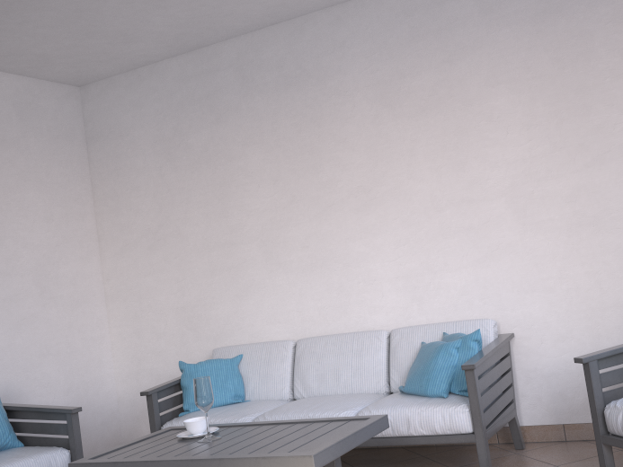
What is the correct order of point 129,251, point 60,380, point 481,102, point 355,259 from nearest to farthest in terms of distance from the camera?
point 481,102 < point 355,259 < point 60,380 < point 129,251

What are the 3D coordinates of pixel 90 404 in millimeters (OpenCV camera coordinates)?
(-1625, 1258, 5944)

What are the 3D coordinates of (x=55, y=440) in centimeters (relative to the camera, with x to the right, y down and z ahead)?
(-150, 122, 476)

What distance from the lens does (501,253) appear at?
15.5 ft

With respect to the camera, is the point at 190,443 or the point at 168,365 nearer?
the point at 190,443

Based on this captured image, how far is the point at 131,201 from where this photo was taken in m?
6.09

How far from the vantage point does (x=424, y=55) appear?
4943mm

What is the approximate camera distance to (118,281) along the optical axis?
617cm

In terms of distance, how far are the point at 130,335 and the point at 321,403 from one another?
208 cm

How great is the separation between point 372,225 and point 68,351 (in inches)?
95.9

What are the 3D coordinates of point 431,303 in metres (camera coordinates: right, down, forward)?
(0.74, 0.44, 4.95)

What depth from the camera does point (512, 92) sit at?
468 centimetres

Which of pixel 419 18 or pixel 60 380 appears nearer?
pixel 419 18

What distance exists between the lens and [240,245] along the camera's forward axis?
5625 millimetres

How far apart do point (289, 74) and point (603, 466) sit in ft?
10.4

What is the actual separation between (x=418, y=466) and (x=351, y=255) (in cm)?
141

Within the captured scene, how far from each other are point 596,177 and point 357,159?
4.94ft

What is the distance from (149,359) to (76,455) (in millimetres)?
1457

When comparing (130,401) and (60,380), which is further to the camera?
(130,401)

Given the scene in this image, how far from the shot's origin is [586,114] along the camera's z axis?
14.7 feet

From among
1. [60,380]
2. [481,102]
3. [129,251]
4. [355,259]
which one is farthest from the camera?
[129,251]

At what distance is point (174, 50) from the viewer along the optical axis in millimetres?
5739

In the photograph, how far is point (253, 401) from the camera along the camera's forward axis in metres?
5.11
